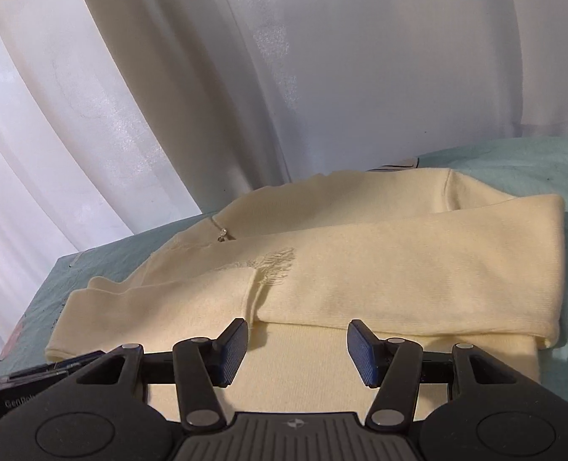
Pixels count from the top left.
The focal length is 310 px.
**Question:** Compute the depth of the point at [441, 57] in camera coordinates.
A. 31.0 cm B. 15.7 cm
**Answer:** A

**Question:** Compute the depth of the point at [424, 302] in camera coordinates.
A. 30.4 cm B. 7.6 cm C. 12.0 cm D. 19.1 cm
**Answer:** D

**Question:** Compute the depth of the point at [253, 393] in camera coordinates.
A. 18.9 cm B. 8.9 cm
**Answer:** A

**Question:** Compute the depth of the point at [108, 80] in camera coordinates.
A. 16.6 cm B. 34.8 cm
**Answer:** B

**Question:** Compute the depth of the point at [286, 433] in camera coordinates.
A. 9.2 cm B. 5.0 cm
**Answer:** B

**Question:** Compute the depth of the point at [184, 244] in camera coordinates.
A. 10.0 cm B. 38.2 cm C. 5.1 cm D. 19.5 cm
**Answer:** B

